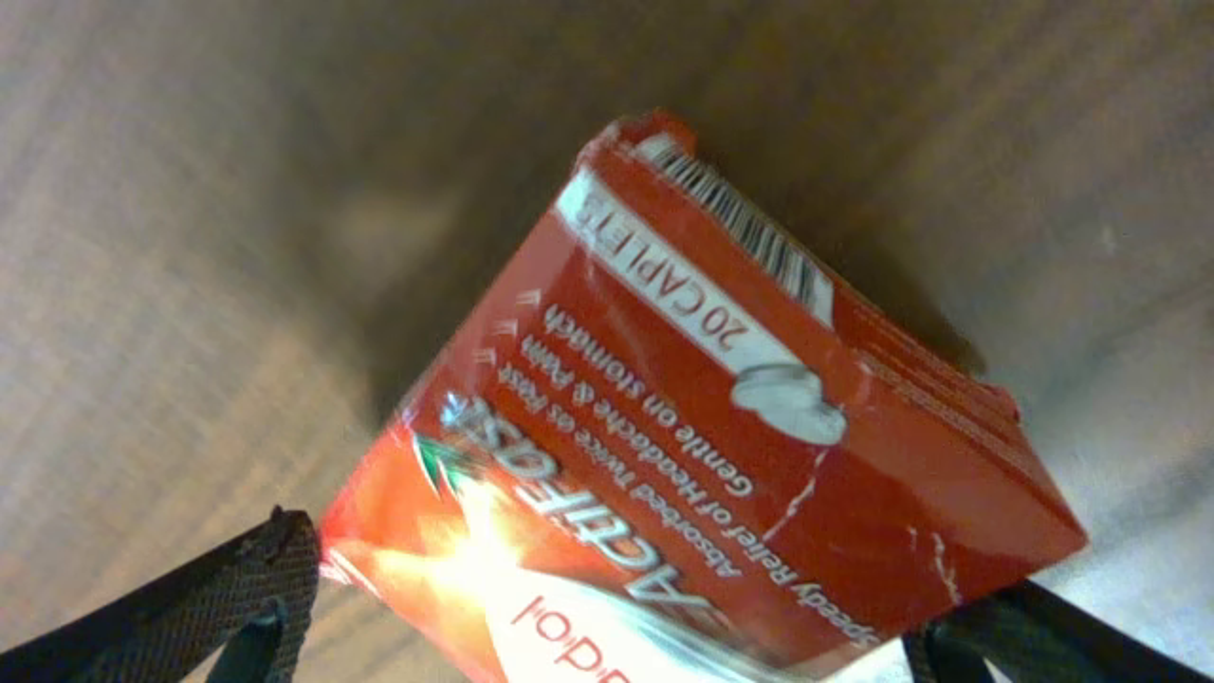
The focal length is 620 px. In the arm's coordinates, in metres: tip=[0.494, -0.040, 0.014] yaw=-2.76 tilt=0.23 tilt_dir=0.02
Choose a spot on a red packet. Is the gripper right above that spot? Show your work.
Red packet: at (689, 486)
Spot straight below the gripper: (600, 564)
Gap right in the image ≈ 0.014 m
Gap up in the image ≈ 0.024 m
Image right, in the arm's axes = (cos(yaw), sin(yaw)) = (cos(-2.76), sin(-2.76)) = (-0.928, -0.372)
Image up, in the arm's axes = (-sin(yaw), cos(yaw)) = (0.372, -0.928)
Move = gap right * image right + gap up * image up = 0.014 * (-0.928, -0.372) + 0.024 * (0.372, -0.928) = (-0.004, -0.027) m
Target = tip + move = (0.494, -0.040) + (-0.004, -0.027) = (0.490, -0.067) m
Length of the move = sqrt((-0.004)^2 + (-0.027)^2) = 0.027 m
Lined up (within 0.02 m)? 0.027 >= 0.02, so no
